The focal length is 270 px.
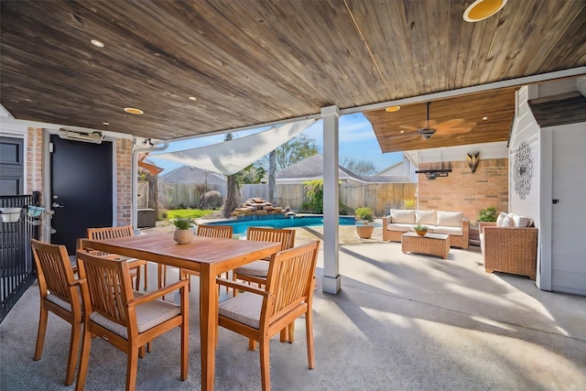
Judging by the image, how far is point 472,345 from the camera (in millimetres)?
2266

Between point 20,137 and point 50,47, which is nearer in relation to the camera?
point 50,47

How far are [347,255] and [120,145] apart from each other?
16.1 ft

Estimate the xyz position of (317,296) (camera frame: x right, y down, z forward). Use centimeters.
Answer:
(30, 123, 332)

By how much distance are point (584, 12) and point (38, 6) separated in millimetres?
3403

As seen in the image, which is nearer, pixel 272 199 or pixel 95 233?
pixel 95 233

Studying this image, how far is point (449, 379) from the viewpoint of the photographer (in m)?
1.87

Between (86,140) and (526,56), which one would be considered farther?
(86,140)

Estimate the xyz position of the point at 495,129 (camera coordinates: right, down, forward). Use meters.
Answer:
(4.48, -1.46, 6.00)

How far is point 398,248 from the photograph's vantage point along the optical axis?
19.3 feet

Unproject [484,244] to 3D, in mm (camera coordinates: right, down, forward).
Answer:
(3027, 766, 4289)

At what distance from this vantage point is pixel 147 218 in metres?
8.40

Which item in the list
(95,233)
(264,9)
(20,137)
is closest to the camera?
(264,9)

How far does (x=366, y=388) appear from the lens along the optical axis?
1772mm

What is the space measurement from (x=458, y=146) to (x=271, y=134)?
17.3 feet

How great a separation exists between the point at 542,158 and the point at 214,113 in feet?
14.5

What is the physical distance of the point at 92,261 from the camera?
158 centimetres

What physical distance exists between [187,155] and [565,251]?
6.98 meters

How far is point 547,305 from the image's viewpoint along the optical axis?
305 centimetres

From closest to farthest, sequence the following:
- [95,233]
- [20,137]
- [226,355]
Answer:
1. [226,355]
2. [95,233]
3. [20,137]

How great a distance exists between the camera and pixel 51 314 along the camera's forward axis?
2.75 meters

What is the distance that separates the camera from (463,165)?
7367 mm

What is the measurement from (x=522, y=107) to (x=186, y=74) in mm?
5425
